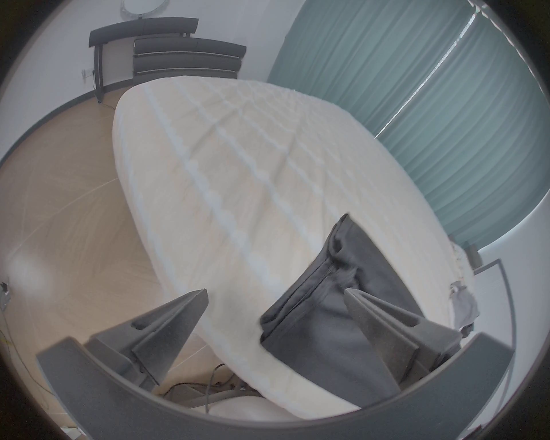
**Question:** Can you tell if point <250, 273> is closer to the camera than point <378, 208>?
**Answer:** Yes.

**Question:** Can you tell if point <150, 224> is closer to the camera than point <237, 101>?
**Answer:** Yes.

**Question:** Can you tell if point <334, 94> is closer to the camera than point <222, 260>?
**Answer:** No.

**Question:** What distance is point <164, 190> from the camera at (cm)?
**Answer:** 13.7 centimeters.

